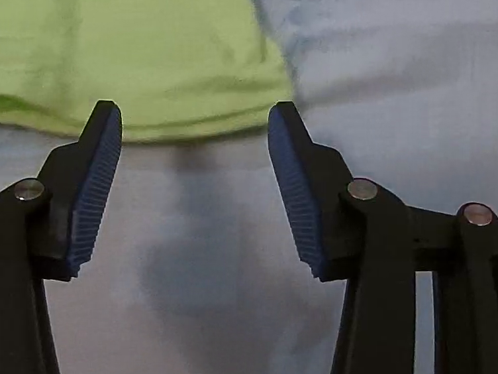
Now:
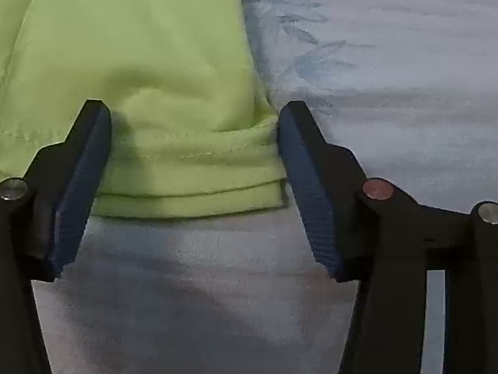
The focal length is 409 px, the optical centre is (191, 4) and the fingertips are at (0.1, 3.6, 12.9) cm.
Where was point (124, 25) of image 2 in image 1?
out of view
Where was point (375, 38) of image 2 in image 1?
out of view
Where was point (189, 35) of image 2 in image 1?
[208, 1]
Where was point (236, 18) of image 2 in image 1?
out of view
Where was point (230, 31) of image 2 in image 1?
out of view
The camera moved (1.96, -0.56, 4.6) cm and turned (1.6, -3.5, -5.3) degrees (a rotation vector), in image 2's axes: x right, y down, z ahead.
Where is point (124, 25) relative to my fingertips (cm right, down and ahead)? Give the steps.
In image 1: out of view, so can't triangulate
Estimated depth ≈ 13.9 cm
Right of the camera = (x - centre x) * depth / focal length = (124 - 191) * 13.9 / 409 = -2.3 cm
Down from the camera = (y - centre y) * depth / focal length = (25 - 4) * 13.9 / 409 = 0.7 cm
Offset = (right, down, depth) - fingertips = (-2.3, 0.7, 13.9) - (0.1, 3.6, 12.9) = (-2.4, -2.9, 1.0) cm
Would closing now pinch that exact spot? no
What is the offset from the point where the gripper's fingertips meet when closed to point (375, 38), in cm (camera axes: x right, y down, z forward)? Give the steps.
In image 1: out of view, so can't triangulate
Estimated depth ≈ 13.9 cm
Right of the camera ≈ 6.7 cm
Down from the camera ≈ 1.2 cm
Offset = (right, down, depth) - fingertips = (6.7, 1.2, 13.9) - (0.1, 3.6, 12.9) = (6.6, -2.4, 1.0) cm
Would closing now pinch that exact spot? no
